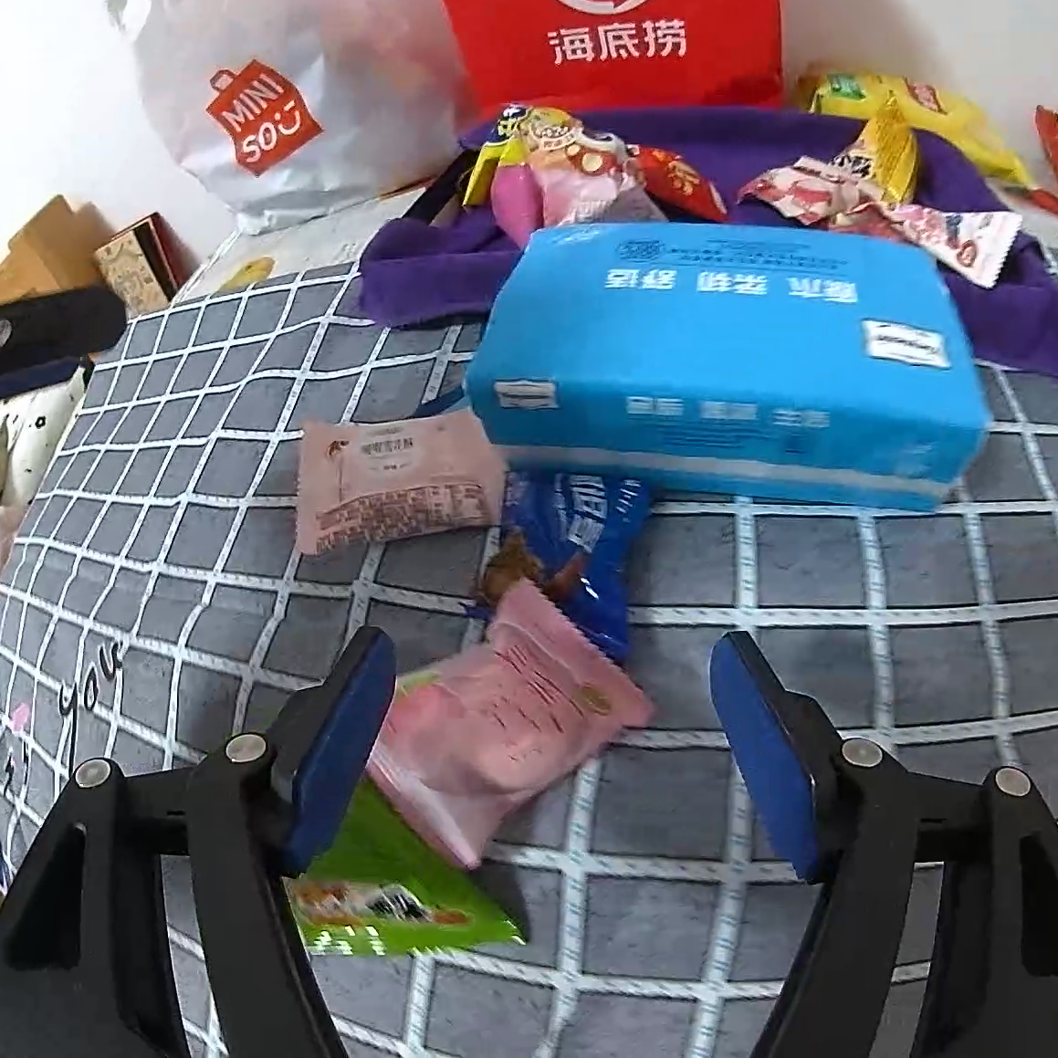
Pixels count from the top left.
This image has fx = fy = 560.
Operator: With the camera as the reference point, is the pale pink packet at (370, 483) closer or farther than the white plastic bag at (294, 83)?
Robot: Closer.
Operator: Which vertical direction in the frame gets the pale pink packet over to the white plastic bag at (294, 83)?
Robot: Up.
Operator: Does the pale pink packet span more than 6 cm in width? True or false?
Robot: False.
Operator: Keeping the camera still, which direction would the white plastic bag at (294, 83) have to move to be centred left-to-right in the image? Answer left or right.
Robot: Right.
Operator: To be horizontally centred in the wrist-camera photo, does the pale pink packet need to move right or left?
Robot: Right.
